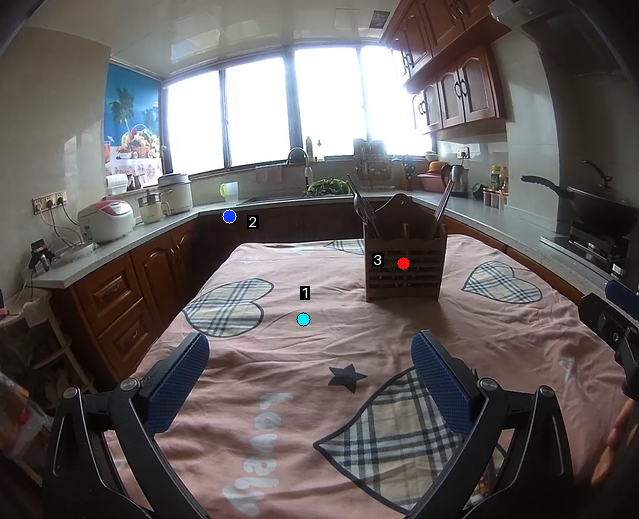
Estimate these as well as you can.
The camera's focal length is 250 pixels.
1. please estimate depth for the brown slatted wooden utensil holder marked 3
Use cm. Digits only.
40
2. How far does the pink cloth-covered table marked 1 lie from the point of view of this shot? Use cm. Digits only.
39
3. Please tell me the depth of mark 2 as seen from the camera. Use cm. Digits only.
157
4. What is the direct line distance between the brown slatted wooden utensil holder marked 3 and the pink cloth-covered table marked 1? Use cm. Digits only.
20
